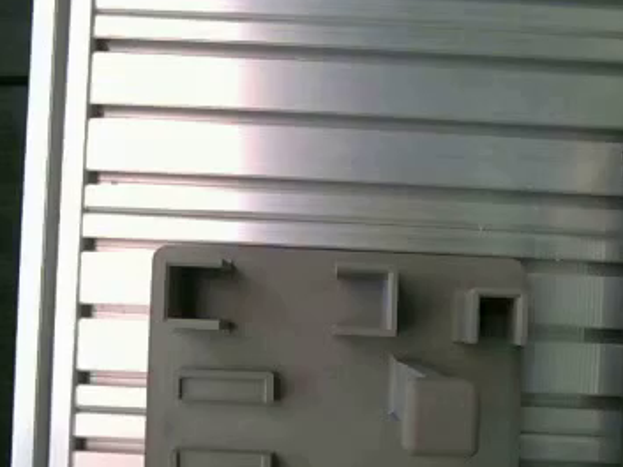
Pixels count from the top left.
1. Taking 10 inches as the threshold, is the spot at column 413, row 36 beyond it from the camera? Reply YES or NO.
YES.
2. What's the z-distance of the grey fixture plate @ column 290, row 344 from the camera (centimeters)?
Approx. 40.5 centimeters.
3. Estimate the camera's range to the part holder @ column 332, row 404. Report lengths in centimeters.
Approx. 40.1 centimeters.
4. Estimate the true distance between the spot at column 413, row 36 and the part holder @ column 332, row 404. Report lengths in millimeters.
Approx. 224 millimeters.
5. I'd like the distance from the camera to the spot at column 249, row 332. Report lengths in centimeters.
Approx. 40.7 centimeters.
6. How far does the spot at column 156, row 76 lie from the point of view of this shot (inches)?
Approx. 17.0 inches.
